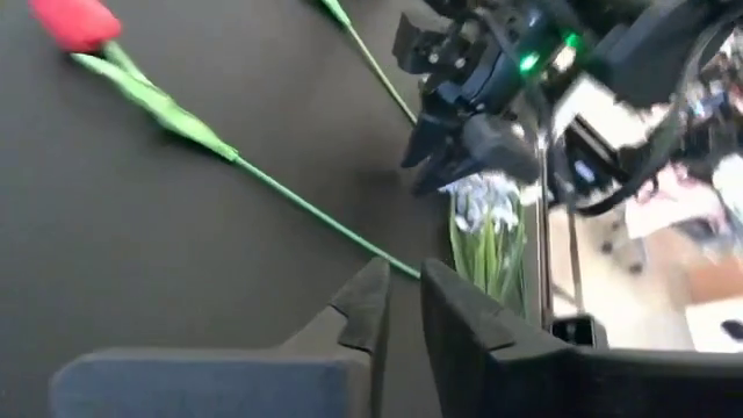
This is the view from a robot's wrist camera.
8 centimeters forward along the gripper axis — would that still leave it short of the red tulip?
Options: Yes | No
Yes
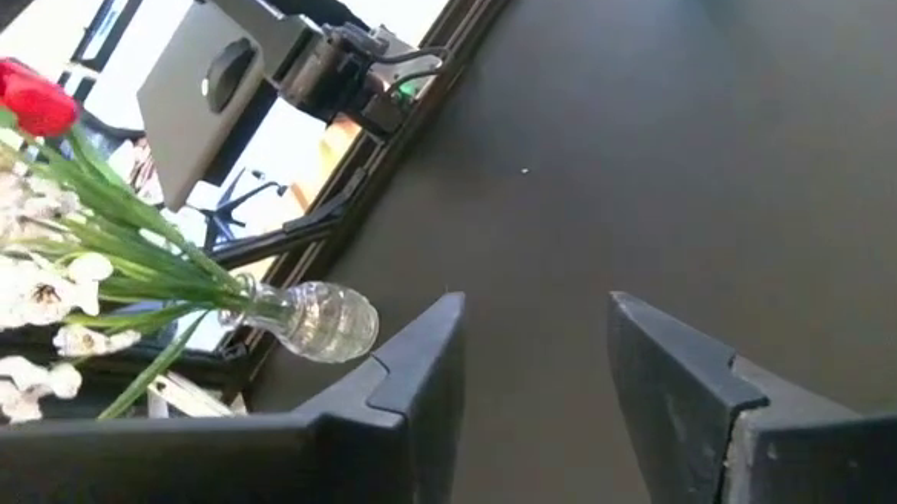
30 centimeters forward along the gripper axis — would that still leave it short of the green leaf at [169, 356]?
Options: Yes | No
No
